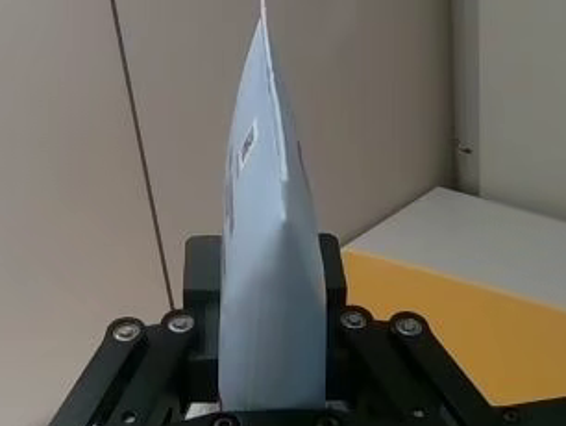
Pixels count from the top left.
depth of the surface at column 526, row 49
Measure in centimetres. About 83.3 cm
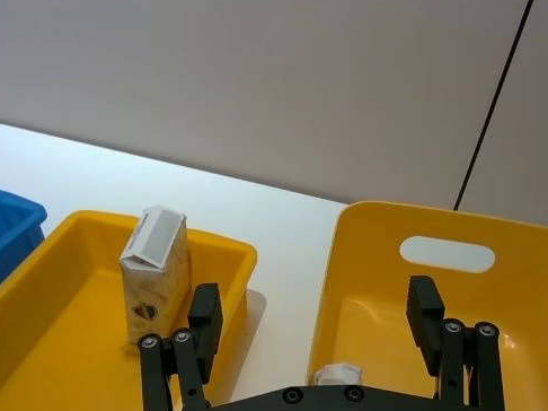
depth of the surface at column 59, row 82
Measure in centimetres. About 59.9 cm
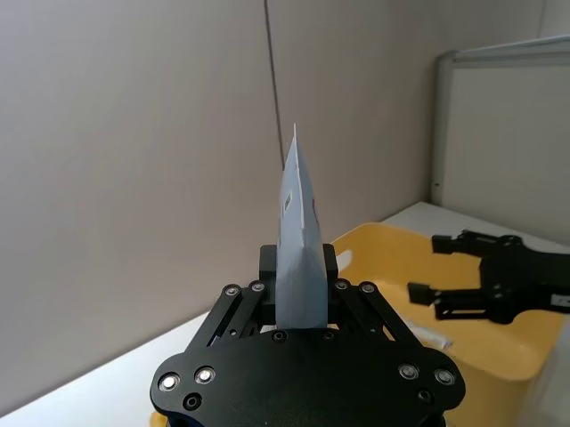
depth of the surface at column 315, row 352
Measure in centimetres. About 11.4 cm
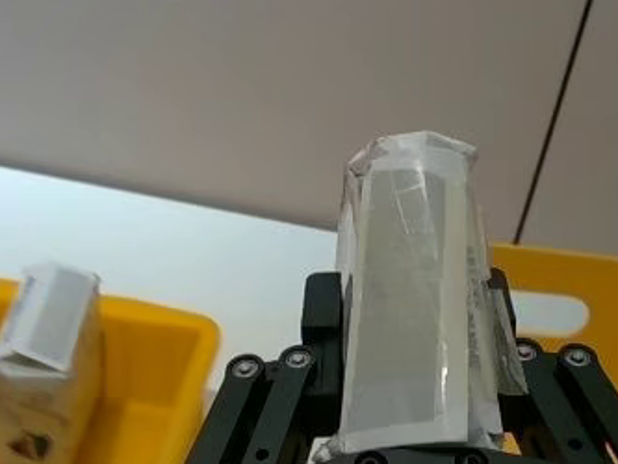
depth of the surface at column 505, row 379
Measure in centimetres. About 14.4 cm
